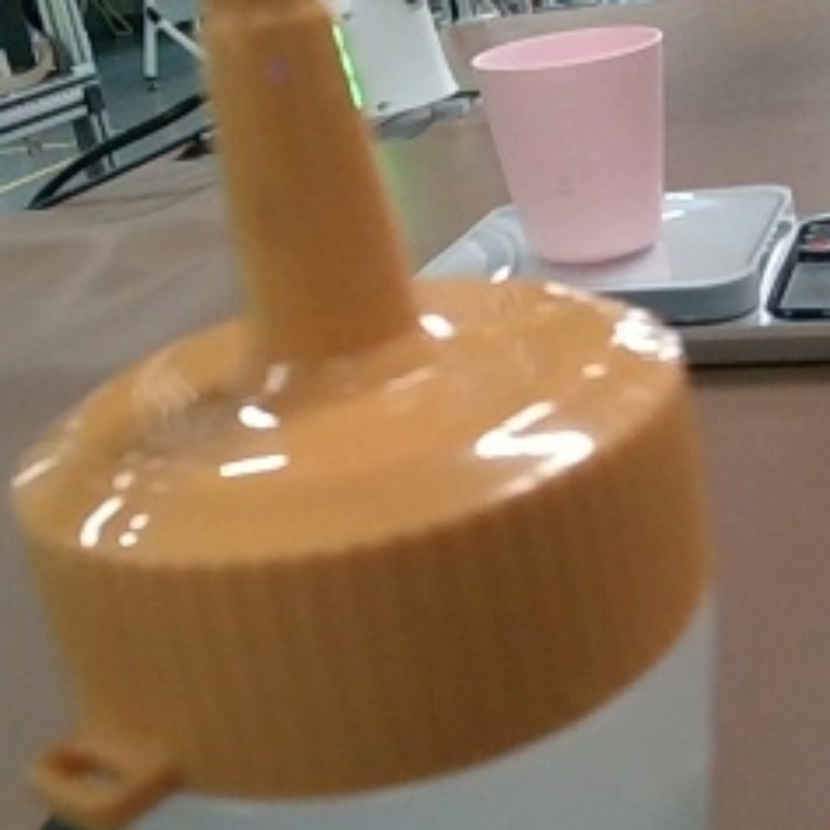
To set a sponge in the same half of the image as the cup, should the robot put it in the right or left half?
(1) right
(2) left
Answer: 1
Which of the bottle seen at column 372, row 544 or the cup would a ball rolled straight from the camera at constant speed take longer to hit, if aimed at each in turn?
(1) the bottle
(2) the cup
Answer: 2
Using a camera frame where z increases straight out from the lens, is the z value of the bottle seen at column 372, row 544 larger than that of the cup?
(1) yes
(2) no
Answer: 2
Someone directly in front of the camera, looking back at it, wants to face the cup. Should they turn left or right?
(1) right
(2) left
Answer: 2
